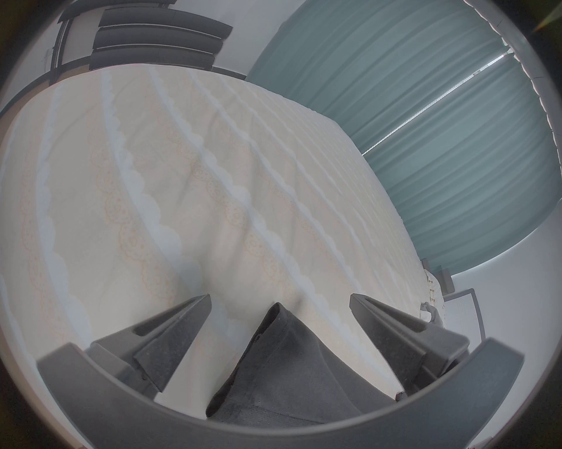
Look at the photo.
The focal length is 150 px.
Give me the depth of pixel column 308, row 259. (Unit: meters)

Pixel column 308, row 259 sits about 0.165 meters away.

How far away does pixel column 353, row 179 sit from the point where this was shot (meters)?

0.448 meters.

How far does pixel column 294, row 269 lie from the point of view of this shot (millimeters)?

Its depth is about 147 millimeters.

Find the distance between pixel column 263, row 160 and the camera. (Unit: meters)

That's 0.194 meters.

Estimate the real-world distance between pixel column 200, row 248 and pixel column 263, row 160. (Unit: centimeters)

It's about 14.3 centimeters.

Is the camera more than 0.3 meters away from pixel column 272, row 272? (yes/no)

no

